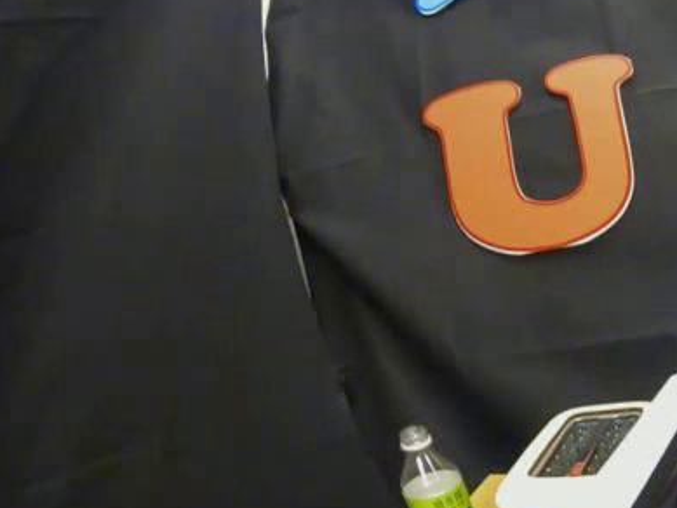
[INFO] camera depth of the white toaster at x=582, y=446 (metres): 0.395
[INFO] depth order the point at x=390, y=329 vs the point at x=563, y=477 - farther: point at x=390, y=329
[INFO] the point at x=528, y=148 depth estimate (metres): 0.694
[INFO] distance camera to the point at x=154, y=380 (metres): 0.707
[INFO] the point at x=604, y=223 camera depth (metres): 0.631
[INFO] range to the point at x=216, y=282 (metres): 0.779
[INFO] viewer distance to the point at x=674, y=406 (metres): 0.255
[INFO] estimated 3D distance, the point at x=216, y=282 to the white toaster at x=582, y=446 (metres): 0.549
